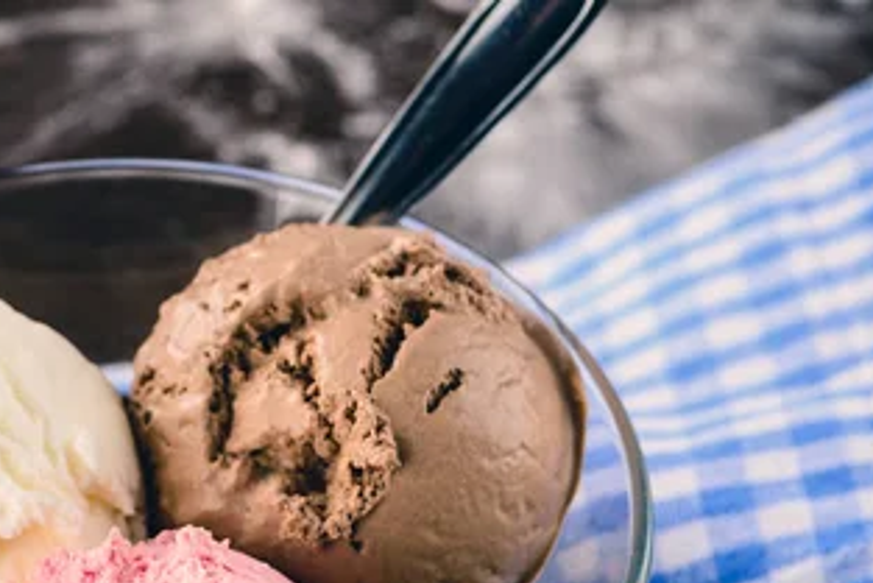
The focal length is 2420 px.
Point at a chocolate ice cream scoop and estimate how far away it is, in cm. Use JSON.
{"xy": [361, 428], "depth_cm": 25.7}
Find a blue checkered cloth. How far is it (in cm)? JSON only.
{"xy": [771, 548], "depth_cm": 29.1}
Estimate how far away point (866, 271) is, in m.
0.318
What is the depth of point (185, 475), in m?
0.267
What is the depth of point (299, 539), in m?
0.261
